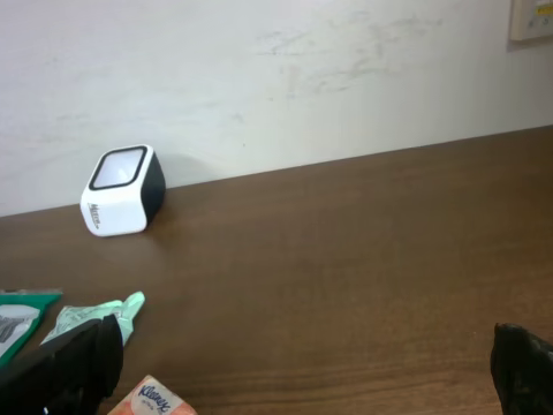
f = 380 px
### What depth would a depth sensor at the camera report for the point at (342, 61)? Report lengths in m.
0.545

### Measure how far the point at (523, 321) and the point at (83, 319) are from each other. Report lengths in m.
0.388

### Check which of the point at (464, 213) and the point at (339, 175) is farther from the camera.
point at (339, 175)

### Please determine how far apart the point at (199, 52) and the point at (464, 213) are. Report lengths in m.
0.421

